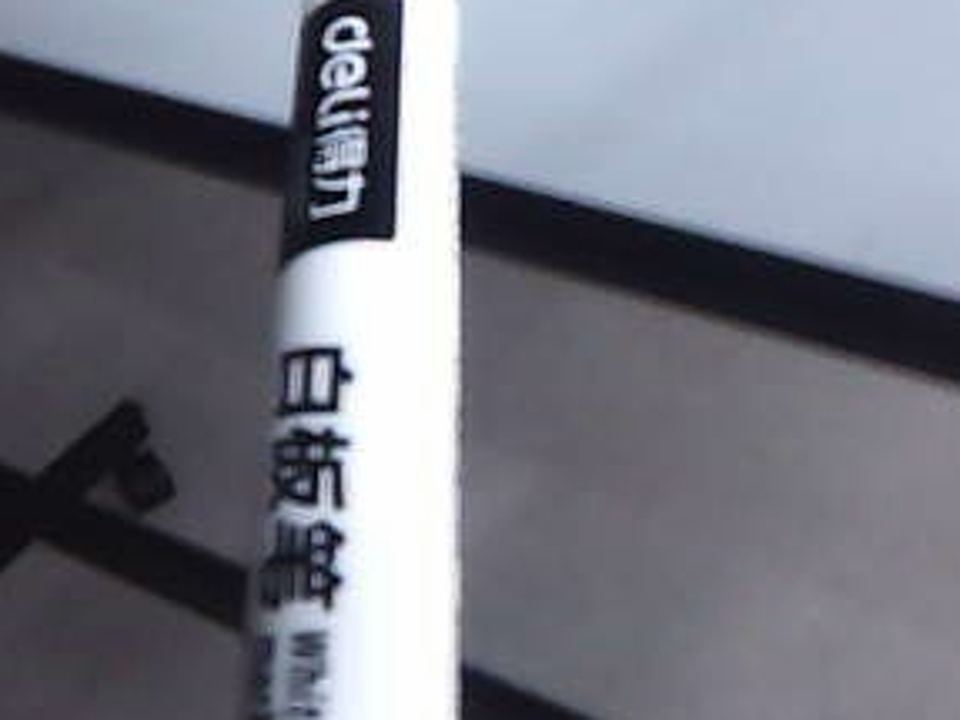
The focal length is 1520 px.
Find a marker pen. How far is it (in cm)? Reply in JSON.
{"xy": [349, 704], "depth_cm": 9.1}
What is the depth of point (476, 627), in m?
1.309
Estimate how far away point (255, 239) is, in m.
1.822
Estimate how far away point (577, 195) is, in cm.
56.4
